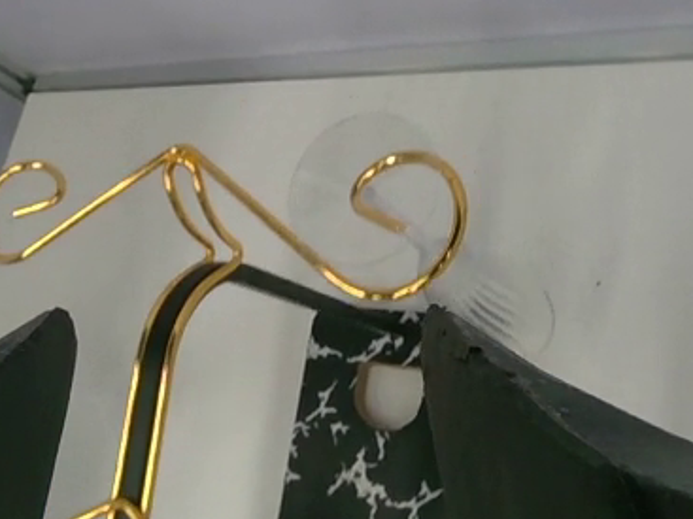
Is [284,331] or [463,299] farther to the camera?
[284,331]

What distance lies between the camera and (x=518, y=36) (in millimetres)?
588

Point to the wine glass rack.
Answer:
[157,367]

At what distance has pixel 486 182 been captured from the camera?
0.56m

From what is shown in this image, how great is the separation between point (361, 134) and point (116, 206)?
26.8 cm

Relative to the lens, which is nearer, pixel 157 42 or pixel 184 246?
pixel 184 246

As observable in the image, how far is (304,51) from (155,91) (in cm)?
17.4

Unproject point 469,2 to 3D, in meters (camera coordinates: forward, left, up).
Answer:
(0.567, -0.093, 0.196)

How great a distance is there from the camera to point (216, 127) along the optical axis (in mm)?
694

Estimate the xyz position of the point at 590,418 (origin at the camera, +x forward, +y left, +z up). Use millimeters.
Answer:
(96, -30, -20)

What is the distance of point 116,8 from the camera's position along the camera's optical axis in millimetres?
679

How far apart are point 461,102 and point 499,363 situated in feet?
1.64

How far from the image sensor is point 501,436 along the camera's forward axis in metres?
0.10

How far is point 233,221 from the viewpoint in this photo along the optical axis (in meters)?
0.65

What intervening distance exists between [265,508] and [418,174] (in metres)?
0.28

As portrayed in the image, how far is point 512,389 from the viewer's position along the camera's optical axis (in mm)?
104

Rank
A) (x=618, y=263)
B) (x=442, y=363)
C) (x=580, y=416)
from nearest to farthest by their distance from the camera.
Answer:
(x=580, y=416), (x=442, y=363), (x=618, y=263)

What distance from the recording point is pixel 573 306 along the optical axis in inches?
20.01
